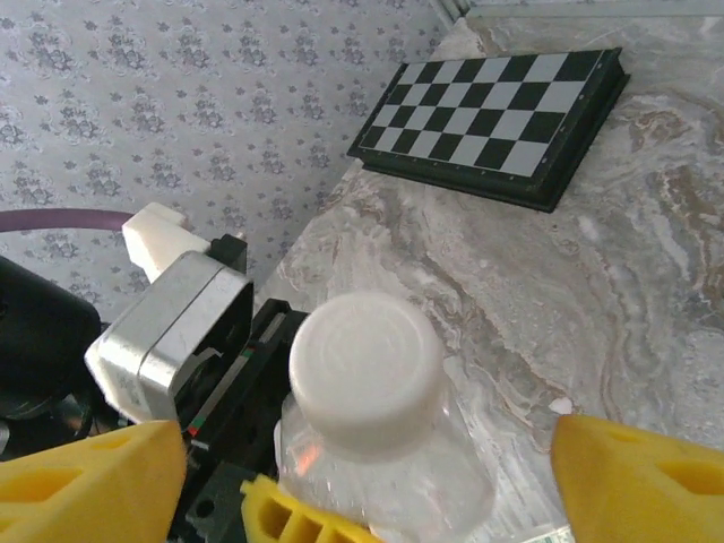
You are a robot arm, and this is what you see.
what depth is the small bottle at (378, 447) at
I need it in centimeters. approx. 9.3 cm
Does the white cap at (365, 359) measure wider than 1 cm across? yes
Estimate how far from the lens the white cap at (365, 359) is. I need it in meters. approx. 0.090 m
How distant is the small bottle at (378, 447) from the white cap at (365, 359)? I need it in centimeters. approx. 2.0 cm
